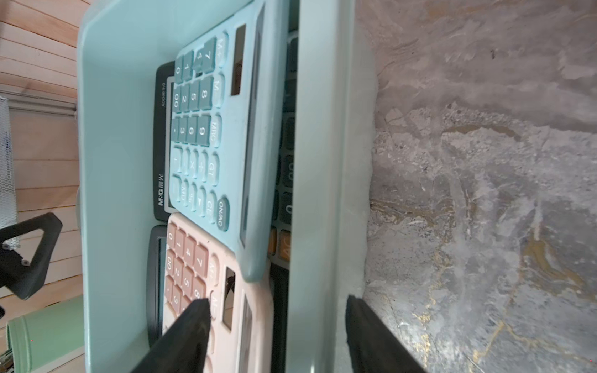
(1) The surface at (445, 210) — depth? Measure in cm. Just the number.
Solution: 18.3
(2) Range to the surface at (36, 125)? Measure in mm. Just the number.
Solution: 576
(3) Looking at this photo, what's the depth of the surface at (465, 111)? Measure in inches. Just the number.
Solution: 6.8
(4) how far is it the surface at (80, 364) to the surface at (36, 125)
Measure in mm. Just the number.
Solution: 612
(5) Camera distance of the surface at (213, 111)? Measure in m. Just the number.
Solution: 0.146
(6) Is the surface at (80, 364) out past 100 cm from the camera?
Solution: no
